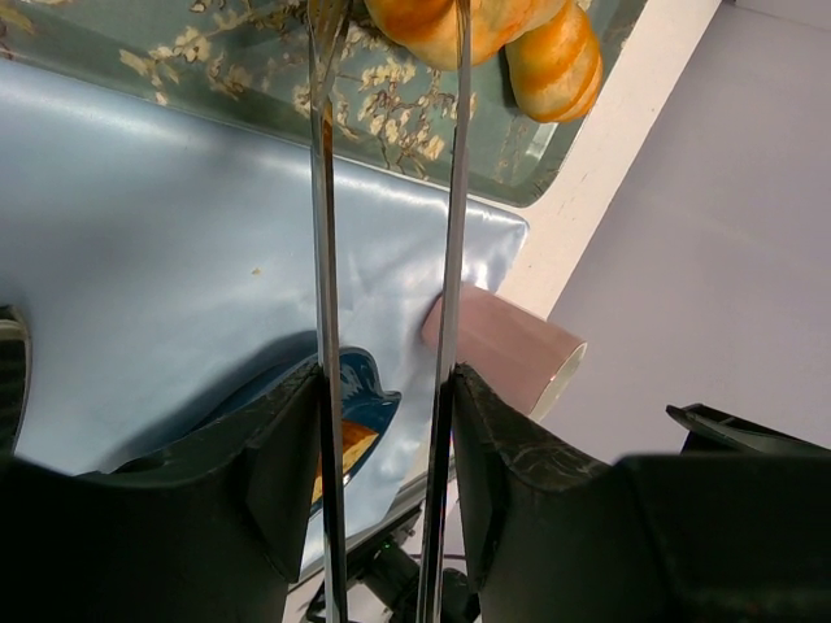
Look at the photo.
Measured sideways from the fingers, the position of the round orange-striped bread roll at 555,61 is 9 centimetres right.
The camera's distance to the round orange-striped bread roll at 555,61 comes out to 28 centimetres.
